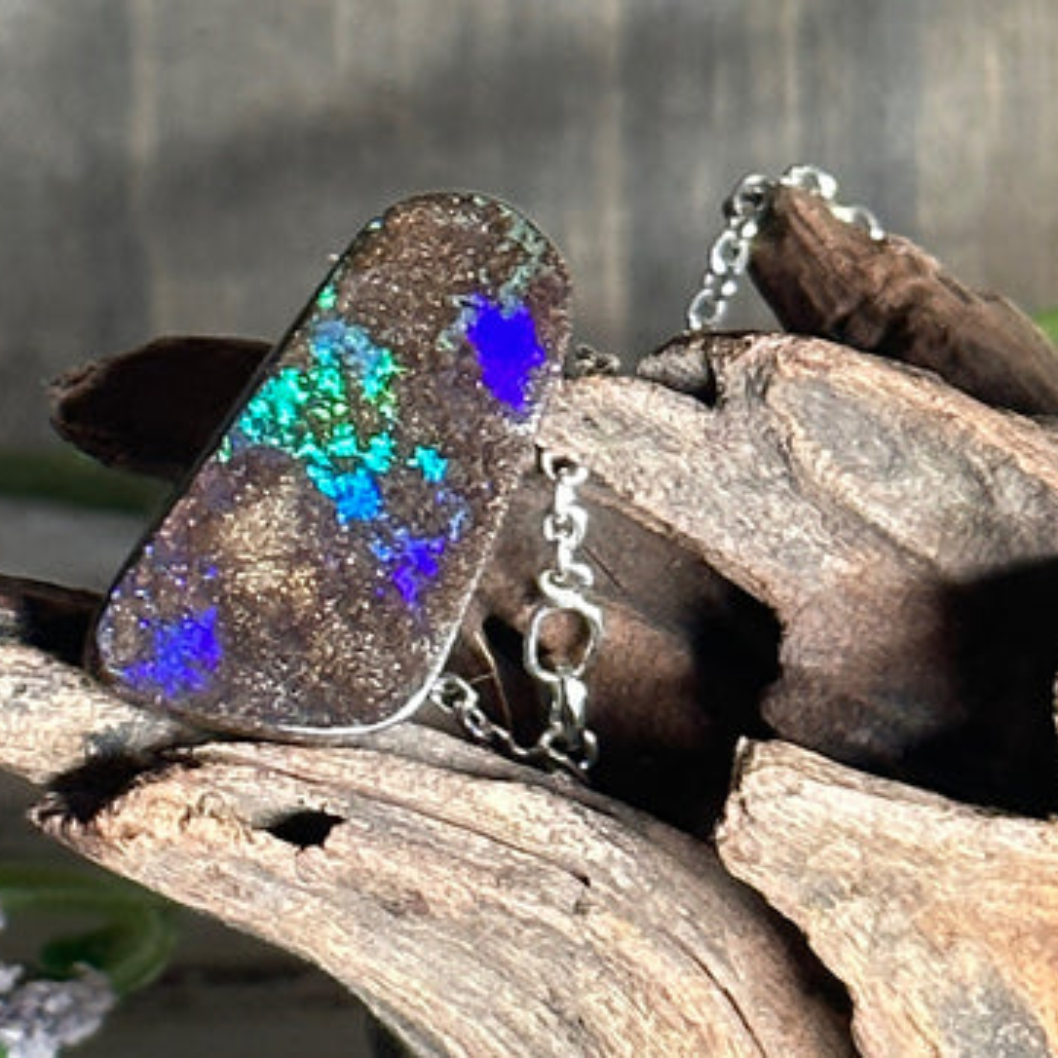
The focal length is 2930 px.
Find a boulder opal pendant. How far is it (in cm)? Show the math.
Location: (352, 486)
Opposite edges: (200, 720), (521, 217)
Size in pixels = sqrt((521 - 200)^2 + (720 - 217)^2) = 597 px
True size: about 2.5 cm
Depth = focal length * true size / size in pixels = 2930 * 2.5 / 597 = 12.3 cm
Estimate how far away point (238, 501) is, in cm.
12.2
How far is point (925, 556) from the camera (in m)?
0.125
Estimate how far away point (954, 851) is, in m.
0.117
